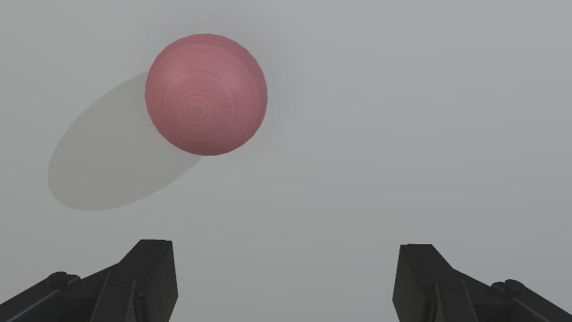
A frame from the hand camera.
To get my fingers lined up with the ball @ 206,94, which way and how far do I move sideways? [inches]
Left: 1.7 inches

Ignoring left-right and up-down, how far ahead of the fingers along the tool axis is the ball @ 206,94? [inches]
3.9 inches

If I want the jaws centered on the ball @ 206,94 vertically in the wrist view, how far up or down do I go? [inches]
Up: 1.3 inches

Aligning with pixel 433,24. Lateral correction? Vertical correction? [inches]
Right: 3.8 inches; up: 2.5 inches

